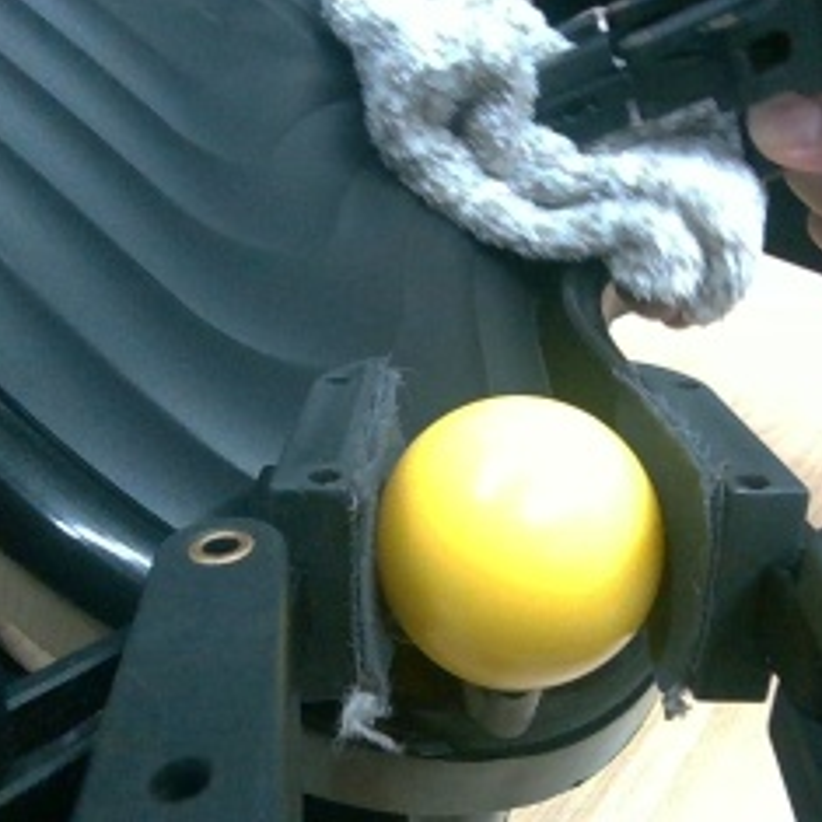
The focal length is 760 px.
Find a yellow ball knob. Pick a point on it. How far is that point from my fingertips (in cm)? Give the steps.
Where the fingertips would meet: at (503, 446), depth: about 11.2 cm
Yellow ball knob: at (519, 540), depth: about 8.0 cm
Ahead = object depth - fingertip depth = 8.0 - 11.2 = -3.2 cm
Right of the fingertips: about -0.1 cm
Down from the fingertips: about 0.8 cm
Total distance = sqrt(ahead^2 + right^2 + down^2) = sqrt((-3.2)^2 + (-0.1)^2 + 0.8^2) = 3.3 cm
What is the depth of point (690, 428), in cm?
8.8
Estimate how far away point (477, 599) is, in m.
0.079
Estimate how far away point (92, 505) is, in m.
0.087
